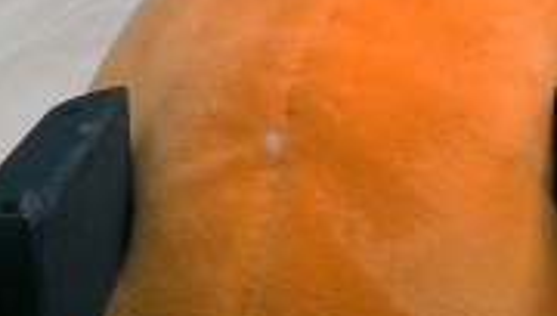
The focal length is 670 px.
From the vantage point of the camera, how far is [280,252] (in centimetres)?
8.0

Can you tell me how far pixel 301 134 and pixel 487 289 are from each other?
0.093 ft

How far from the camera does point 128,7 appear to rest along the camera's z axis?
241 millimetres

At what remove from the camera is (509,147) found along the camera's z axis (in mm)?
85

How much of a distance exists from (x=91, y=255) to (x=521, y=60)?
6.0cm

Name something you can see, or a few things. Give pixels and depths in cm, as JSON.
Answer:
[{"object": "orange plush toy", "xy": [397, 184], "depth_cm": 8.1}]

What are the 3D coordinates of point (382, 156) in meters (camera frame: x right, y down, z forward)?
(0.013, 0.000, 0.082)

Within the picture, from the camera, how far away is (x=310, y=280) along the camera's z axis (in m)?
0.079

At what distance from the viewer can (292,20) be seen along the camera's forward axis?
0.292ft

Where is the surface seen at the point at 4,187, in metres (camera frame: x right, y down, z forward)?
(-0.028, 0.003, 0.069)

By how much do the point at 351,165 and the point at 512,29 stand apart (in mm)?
30

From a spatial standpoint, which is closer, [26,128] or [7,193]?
[7,193]

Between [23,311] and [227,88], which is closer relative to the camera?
[23,311]

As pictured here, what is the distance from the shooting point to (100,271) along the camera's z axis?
82mm

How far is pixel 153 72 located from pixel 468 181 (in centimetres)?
4.7

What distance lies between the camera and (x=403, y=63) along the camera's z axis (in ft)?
0.280

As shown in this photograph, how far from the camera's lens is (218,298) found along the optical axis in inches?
3.19

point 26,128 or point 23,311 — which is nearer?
point 23,311
